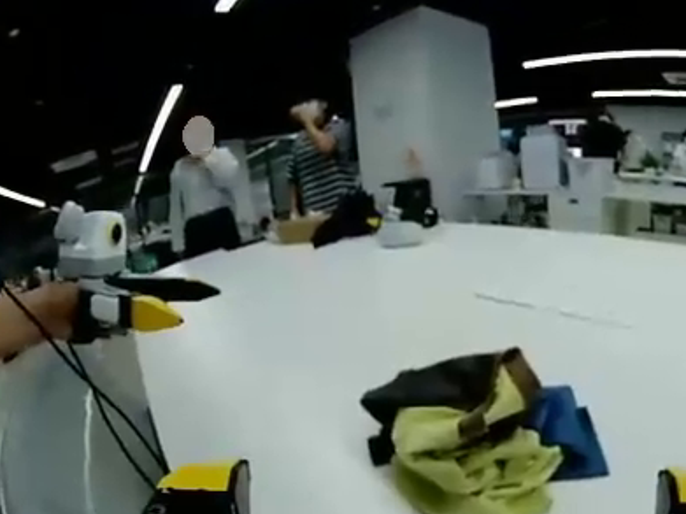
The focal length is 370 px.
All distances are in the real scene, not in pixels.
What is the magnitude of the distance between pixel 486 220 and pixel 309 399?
3.30 metres

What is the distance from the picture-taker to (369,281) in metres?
0.87

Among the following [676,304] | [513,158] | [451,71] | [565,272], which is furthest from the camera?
[451,71]

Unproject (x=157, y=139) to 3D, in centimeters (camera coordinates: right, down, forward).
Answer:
(-302.8, -185.8, 517.2)

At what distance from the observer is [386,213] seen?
1504 mm

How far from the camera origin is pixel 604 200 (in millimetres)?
2087

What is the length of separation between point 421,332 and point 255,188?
18.547ft

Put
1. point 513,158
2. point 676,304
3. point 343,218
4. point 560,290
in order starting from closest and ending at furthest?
point 676,304 → point 560,290 → point 343,218 → point 513,158

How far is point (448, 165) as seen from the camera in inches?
131.72

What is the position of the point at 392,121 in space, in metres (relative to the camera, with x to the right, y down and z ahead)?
(0.435, -1.373, 3.592)

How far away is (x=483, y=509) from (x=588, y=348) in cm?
30.0

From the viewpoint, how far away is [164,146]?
207.62 inches

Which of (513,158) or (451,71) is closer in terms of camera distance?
(513,158)

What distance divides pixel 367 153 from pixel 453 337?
363.2 centimetres

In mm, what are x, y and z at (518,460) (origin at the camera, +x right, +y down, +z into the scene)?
(128, 157, 232)

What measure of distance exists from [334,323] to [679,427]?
55.3cm

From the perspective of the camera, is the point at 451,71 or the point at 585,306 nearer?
the point at 585,306

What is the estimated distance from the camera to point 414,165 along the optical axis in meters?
3.45

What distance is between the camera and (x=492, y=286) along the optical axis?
0.69 meters

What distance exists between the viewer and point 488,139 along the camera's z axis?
3.59m

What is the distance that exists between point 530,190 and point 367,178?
75.20 inches

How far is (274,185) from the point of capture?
5884 millimetres

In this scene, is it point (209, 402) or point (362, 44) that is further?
point (362, 44)
